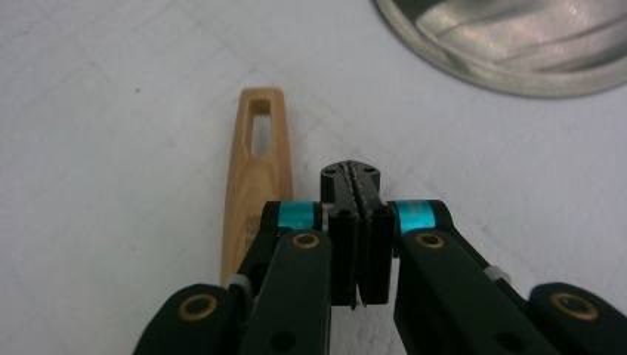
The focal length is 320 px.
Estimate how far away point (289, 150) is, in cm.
12.1
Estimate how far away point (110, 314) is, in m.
0.108
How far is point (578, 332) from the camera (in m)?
0.046
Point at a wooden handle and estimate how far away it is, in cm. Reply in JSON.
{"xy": [259, 173], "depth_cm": 9.7}
